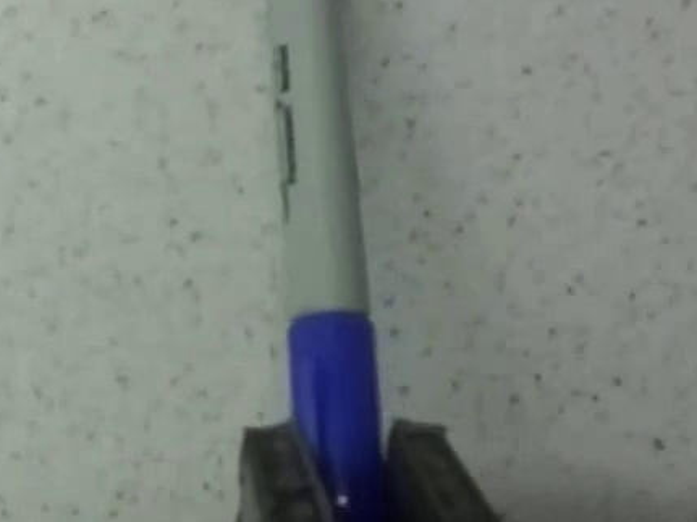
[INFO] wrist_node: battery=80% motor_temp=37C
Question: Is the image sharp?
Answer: No, somewhat blurry.

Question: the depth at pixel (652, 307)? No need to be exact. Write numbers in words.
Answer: Nine inches

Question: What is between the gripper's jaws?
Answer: The blue end of a grey pen or marker is between the jaws.

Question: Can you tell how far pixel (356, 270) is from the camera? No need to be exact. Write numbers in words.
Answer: Seven inches

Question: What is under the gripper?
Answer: A pale, speckled surface is under the gripper.

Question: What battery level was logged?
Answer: The logged battery level was 80%.

